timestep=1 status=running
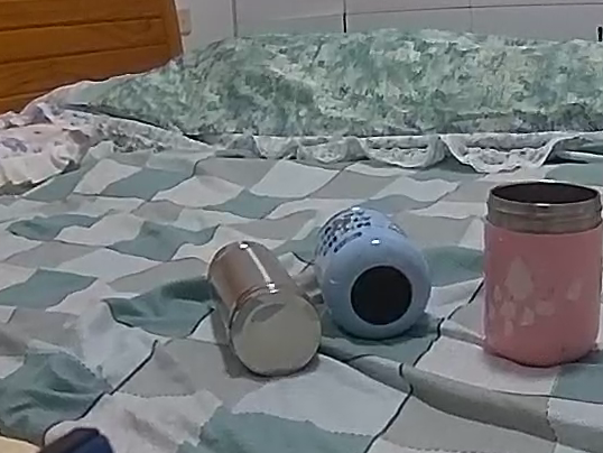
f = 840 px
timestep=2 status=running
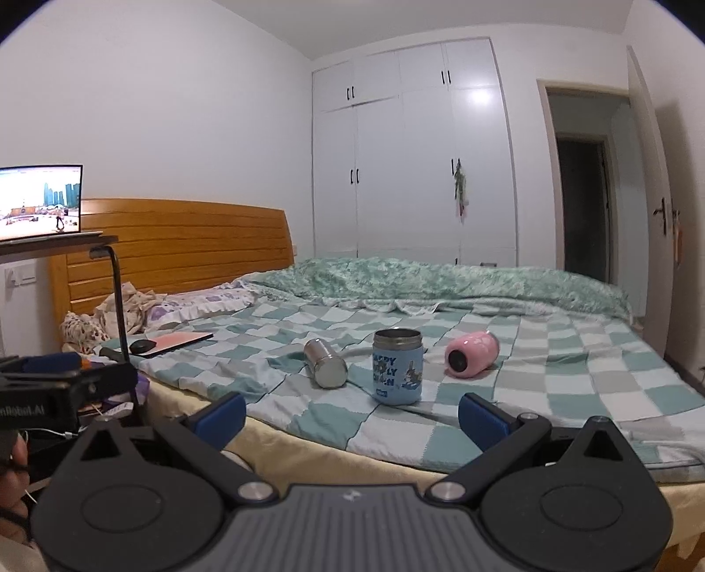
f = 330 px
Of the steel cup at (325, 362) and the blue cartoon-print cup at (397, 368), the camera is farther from the steel cup.
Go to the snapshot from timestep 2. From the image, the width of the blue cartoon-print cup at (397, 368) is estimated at 0.08 m.
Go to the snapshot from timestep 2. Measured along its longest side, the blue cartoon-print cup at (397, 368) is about 0.13 m.
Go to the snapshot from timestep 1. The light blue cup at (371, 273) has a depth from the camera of 0.60 m.
